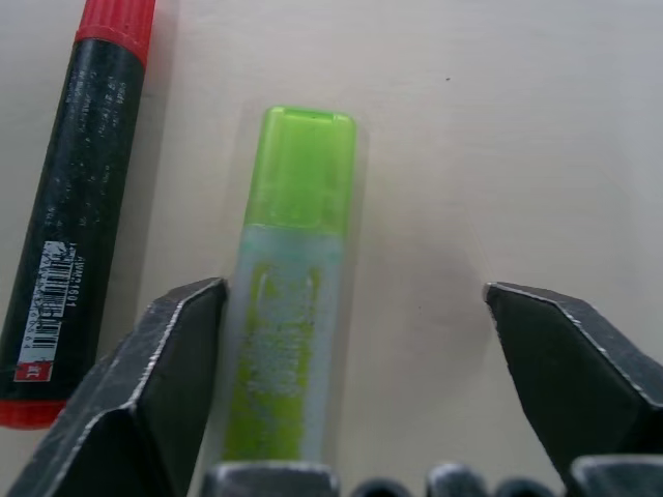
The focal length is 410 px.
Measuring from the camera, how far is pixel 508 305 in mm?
89

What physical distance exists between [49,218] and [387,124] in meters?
0.088

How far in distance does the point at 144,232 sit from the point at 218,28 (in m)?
0.065

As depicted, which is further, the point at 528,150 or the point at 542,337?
the point at 528,150

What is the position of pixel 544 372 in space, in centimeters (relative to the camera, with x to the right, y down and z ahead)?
(4.2, 2.4, 7.8)

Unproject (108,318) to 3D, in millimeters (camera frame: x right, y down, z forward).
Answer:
(-54, 18, 102)

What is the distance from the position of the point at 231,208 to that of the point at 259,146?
0.061 ft

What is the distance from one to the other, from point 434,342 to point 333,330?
0.091 ft

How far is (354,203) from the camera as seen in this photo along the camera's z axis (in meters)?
0.111

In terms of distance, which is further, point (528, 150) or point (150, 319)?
point (528, 150)

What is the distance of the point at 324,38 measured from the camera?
0.397 ft

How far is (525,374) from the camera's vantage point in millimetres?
84

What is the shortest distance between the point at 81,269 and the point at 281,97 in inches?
2.72

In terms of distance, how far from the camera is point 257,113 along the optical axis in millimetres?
116

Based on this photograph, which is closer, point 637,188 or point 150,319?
point 150,319

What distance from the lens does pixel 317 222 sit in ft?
0.314

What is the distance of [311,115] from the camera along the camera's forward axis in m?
0.103

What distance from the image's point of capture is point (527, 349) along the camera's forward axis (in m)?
0.083

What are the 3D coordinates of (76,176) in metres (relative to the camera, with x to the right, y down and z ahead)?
(-0.057, -0.016, 0.092)

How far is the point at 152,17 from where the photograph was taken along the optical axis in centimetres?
11.5

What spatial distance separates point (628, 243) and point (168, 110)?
0.436 feet
